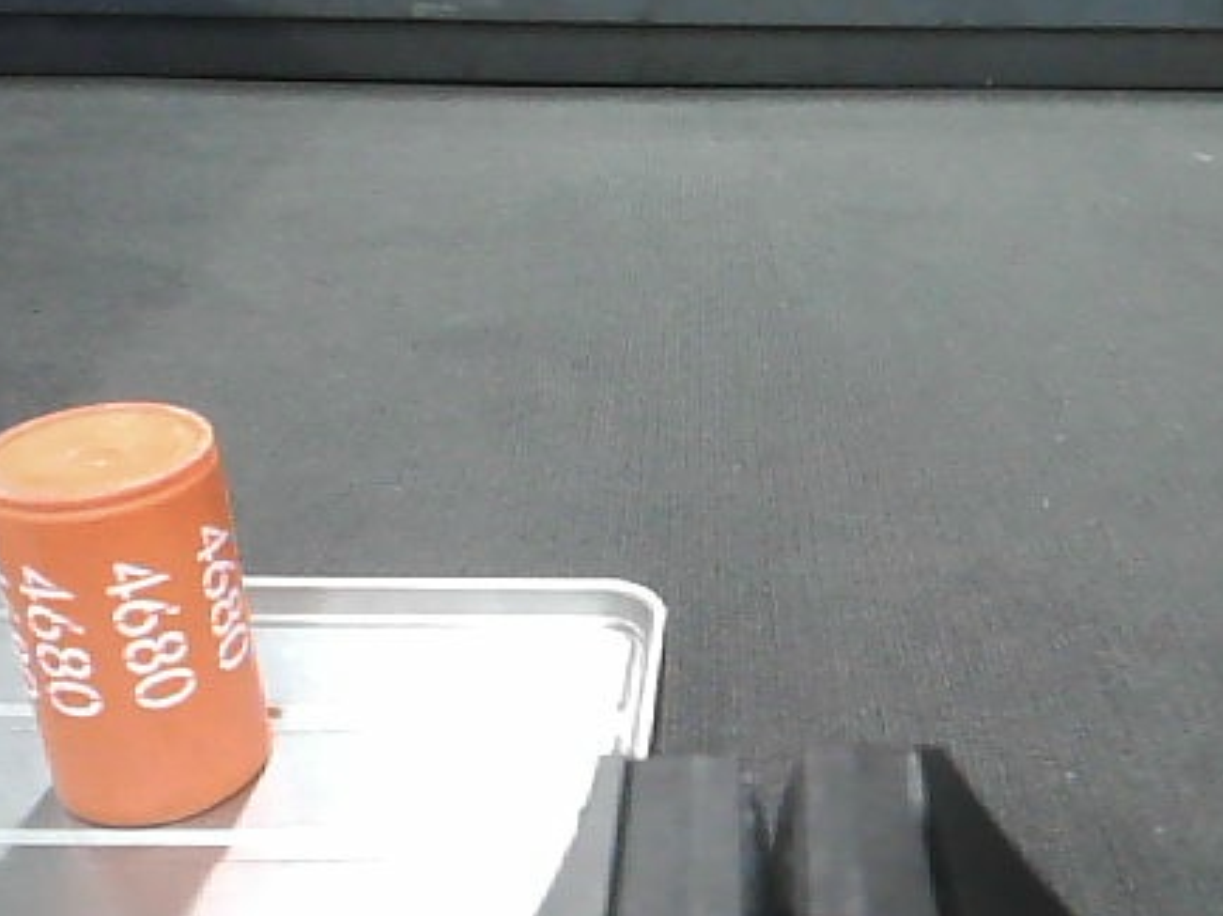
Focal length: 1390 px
Q: How long is the orange capacitor in reality (metres)? Roughly is fine.
A: Approximately 0.09 m.
Q: If I'm looking through this camera, how far away is the grey tray (metres)? Roughly is fine.
A: Approximately 0.30 m.
Q: the depth at the orange capacitor (metres)? Roughly is fine.
A: Approximately 0.28 m.
Q: Kindly provide the distance between the grey tray at (370,880) and the orange capacitor at (108,525). [metres] Roughly is fine.
A: Approximately 0.09 m.
